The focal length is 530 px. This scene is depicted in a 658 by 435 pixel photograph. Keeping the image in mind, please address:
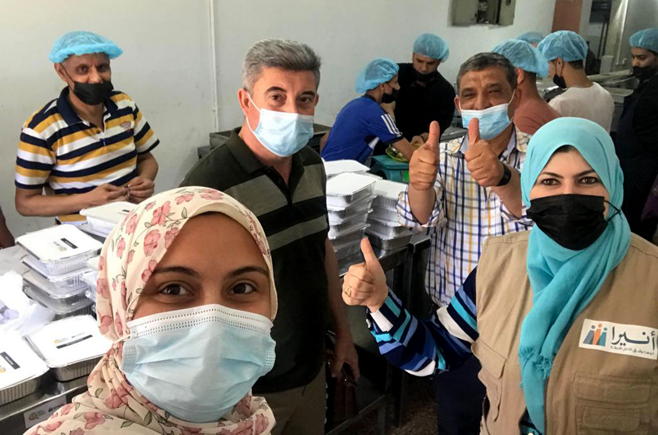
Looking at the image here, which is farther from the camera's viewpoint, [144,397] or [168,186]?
[168,186]

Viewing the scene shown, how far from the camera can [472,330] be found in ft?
4.49

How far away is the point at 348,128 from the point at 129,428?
2.65 meters

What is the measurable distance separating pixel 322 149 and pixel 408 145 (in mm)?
569

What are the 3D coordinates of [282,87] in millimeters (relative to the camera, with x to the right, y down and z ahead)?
(-138, -388, 1583)

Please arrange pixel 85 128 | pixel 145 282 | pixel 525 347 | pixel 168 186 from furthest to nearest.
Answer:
pixel 168 186, pixel 85 128, pixel 525 347, pixel 145 282

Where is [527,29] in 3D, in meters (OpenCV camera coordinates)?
(2.42, -2.29, 6.43)

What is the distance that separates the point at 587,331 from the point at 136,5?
118 inches

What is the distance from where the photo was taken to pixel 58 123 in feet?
6.97

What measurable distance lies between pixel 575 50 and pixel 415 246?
6.99 ft

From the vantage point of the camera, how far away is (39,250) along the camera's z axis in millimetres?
1660

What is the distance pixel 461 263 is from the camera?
1.84m

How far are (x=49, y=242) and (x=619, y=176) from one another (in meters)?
1.68

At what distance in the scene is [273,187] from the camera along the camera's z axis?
1.50 meters

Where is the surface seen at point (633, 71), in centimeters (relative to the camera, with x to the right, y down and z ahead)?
(297, -143, 517)

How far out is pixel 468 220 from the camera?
182cm

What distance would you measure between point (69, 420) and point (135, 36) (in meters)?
2.89

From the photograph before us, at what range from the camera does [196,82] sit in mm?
3518

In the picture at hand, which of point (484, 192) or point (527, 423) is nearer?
point (527, 423)

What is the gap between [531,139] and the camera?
1350 mm

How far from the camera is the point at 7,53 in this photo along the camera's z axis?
2680mm

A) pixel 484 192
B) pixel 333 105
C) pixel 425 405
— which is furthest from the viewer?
pixel 333 105

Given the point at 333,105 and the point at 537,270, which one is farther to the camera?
the point at 333,105
